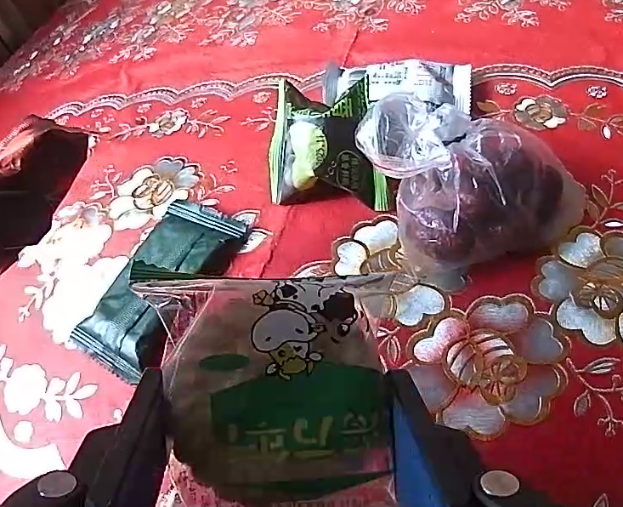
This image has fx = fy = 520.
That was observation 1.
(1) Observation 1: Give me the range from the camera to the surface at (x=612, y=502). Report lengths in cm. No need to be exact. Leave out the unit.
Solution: 14
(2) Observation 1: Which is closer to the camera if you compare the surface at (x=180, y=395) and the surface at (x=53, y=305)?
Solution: surface at (x=180, y=395)
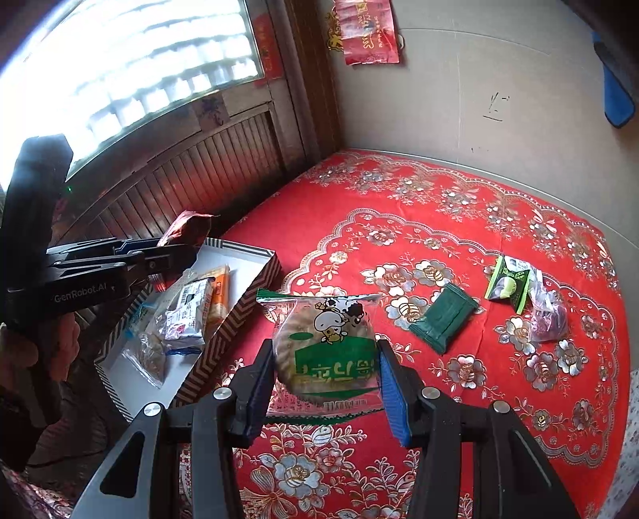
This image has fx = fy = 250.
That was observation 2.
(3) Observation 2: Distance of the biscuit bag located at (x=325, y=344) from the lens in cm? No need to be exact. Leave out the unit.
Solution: 10
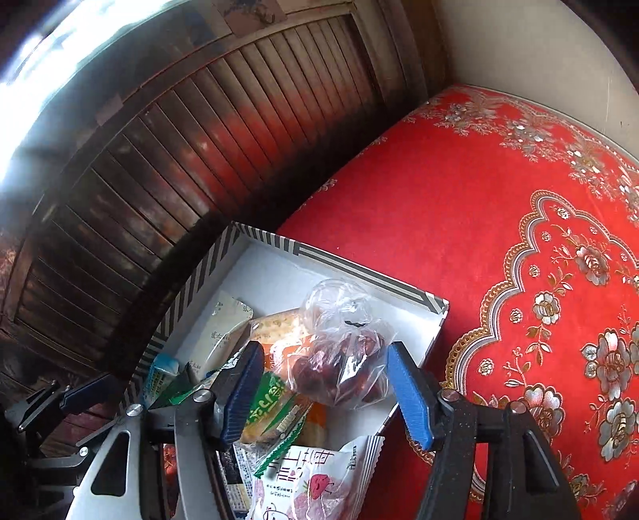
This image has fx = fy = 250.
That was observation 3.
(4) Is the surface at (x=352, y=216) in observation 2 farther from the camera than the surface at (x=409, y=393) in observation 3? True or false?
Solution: True.
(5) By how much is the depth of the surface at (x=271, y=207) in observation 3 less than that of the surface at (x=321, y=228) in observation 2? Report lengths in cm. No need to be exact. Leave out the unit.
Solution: 11
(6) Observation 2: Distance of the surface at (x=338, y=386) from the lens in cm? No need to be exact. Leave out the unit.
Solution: 10
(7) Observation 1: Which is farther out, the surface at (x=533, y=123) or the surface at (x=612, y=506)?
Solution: surface at (x=533, y=123)
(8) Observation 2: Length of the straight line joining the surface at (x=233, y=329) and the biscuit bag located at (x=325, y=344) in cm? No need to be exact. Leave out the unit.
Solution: 25
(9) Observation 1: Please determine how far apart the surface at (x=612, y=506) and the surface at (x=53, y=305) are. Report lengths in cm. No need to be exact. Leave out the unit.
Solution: 29
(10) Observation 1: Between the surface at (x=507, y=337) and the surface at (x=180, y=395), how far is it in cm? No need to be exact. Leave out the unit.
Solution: 14
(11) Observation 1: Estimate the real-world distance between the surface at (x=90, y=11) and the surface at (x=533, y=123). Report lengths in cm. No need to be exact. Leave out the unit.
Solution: 58
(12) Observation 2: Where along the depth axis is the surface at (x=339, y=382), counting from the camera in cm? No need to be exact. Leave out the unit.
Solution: 10
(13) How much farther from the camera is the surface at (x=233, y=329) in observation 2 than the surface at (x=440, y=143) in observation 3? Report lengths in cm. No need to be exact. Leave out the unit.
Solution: 7
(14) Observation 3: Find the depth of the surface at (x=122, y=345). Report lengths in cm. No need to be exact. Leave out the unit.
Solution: 25
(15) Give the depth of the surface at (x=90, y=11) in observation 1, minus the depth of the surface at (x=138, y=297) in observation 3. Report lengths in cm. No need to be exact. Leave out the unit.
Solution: 34
